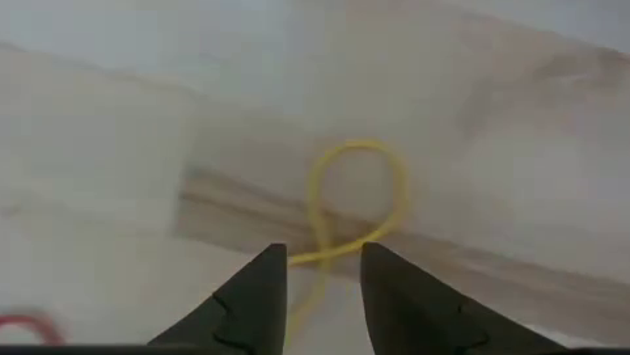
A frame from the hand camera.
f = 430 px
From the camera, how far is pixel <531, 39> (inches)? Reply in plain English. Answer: The camera sees pixel <531, 39> at a depth of 5.2 inches.
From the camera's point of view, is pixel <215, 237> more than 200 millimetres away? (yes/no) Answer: no
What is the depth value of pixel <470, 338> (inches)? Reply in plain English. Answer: Pixel <470, 338> appears at a camera distance of 2.5 inches.
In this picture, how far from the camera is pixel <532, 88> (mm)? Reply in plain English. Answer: The range from the camera to pixel <532, 88> is 134 millimetres.
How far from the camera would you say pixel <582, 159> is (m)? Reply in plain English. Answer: The camera sees pixel <582, 159> at a depth of 0.137 metres.
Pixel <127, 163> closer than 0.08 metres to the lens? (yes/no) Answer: no
